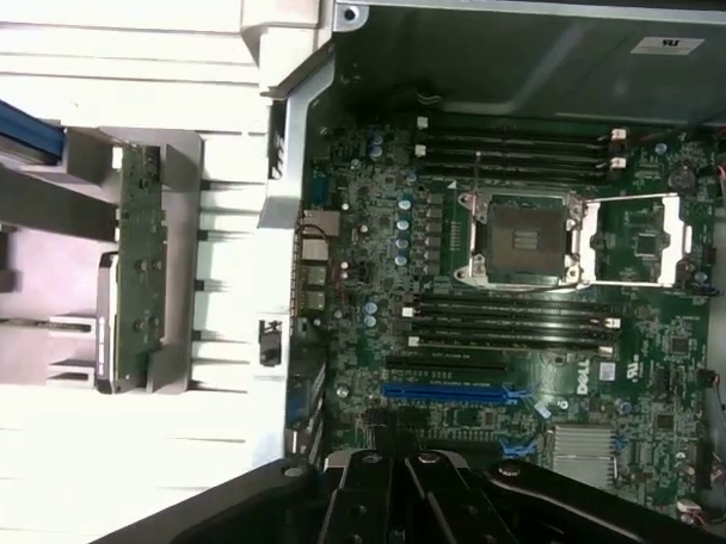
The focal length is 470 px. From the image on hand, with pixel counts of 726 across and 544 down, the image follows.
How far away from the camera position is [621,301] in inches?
13.67

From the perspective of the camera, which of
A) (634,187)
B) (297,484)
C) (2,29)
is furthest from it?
(2,29)

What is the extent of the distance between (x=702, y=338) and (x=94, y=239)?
17.99 inches

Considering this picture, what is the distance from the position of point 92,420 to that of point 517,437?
0.331 m

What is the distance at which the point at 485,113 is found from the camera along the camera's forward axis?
1.157 ft

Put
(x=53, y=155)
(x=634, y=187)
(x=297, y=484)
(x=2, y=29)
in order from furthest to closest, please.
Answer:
1. (x=2, y=29)
2. (x=634, y=187)
3. (x=53, y=155)
4. (x=297, y=484)

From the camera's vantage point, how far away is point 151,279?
1.079ft

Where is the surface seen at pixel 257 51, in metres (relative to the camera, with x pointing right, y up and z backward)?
(-0.051, 0.106, -0.227)

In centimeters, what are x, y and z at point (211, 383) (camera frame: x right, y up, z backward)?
(-11.9, -8.8, -36.9)

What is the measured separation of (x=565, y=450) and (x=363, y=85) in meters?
0.296

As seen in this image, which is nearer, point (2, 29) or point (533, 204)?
point (533, 204)

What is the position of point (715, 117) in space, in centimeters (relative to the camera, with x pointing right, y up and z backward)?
(24.5, 10.7, -32.4)

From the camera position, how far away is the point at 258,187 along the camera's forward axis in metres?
0.373

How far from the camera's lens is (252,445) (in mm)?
199

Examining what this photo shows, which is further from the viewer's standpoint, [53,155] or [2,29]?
[2,29]

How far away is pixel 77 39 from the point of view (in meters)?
0.377

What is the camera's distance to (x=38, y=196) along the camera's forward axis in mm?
274

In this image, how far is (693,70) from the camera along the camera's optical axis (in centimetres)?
26.5

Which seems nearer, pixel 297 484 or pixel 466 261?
pixel 297 484

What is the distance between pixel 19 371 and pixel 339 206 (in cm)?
28.1

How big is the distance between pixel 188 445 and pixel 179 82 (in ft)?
0.943

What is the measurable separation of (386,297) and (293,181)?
6.01 inches

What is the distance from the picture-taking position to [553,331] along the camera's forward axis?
0.344 m
